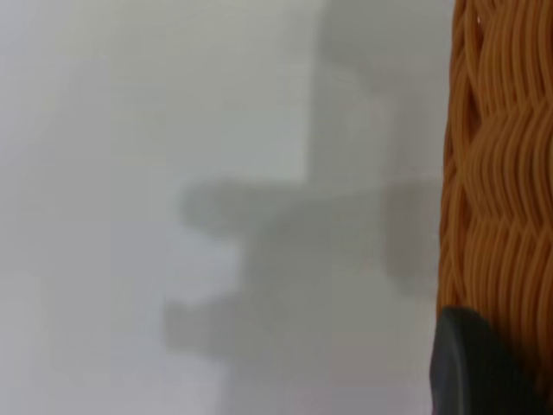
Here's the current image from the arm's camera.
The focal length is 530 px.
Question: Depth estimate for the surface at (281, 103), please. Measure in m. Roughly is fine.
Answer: around 0.33 meters

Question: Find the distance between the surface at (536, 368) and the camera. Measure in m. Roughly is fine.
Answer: around 0.10 meters

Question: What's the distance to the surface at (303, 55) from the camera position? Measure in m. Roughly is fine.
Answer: around 0.33 meters

